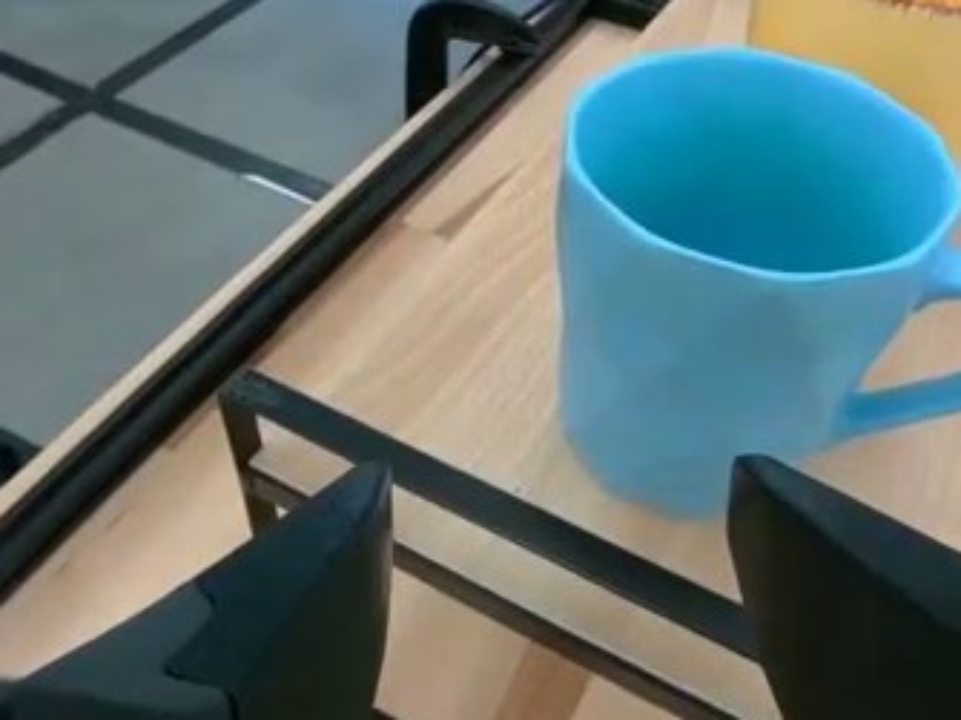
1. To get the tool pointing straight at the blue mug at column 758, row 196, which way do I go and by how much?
You'd go 6.5 cm right and 0.7 cm up.
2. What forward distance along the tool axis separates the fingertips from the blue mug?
Approximately 14.7 cm.
